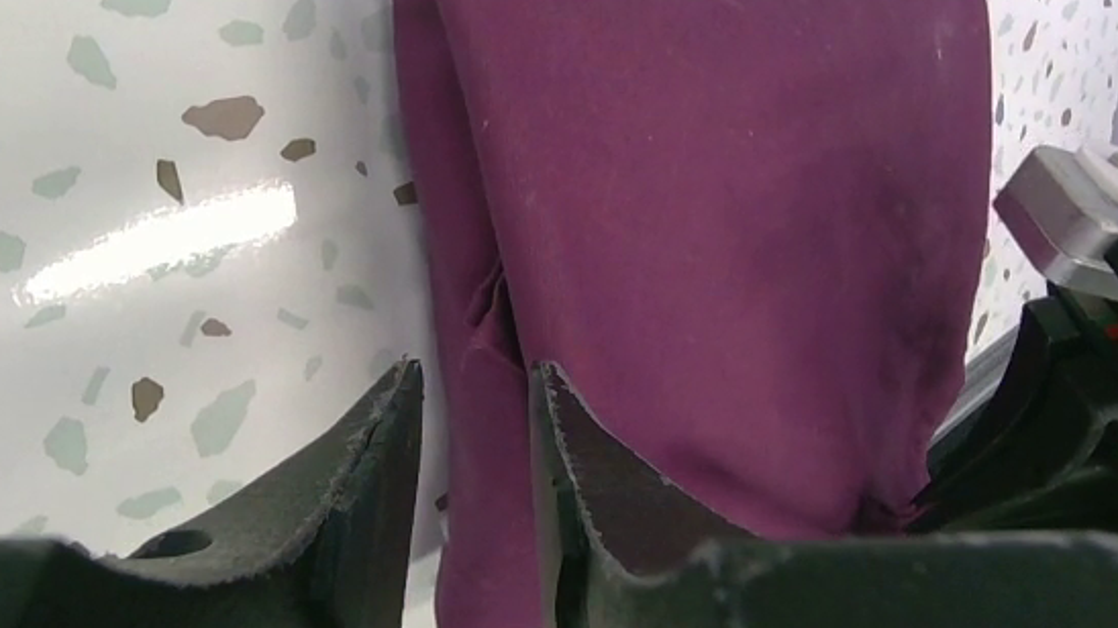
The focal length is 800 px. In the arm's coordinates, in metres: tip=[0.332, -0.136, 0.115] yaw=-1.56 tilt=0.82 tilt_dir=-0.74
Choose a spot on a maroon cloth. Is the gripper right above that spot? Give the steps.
Maroon cloth: pixel (715, 160)
Spot straight below the gripper: (274, 241)
Gap right in the picture ≈ 0.113 m
Gap up in the picture ≈ 0.022 m
Picture right, in the arm's axes = (cos(yaw), sin(yaw)) = (cos(-1.56), sin(-1.56)) = (0.011, -1.000)
Picture up, in the arm's axes = (-sin(yaw), cos(yaw)) = (1.000, 0.011)
Move = gap right × picture right + gap up × picture up = 0.113 × (0.011, -1.000) + 0.022 × (1.000, 0.011) = (0.023, -0.113) m
New position = tip + move = (0.332, -0.136) + (0.023, -0.113) = (0.355, -0.249) m
Length of the move = √(0.023² + (-0.113)²) = 0.115 m
Lined up (within 0.02 m)? 0.115 ≥ 0.02, so no
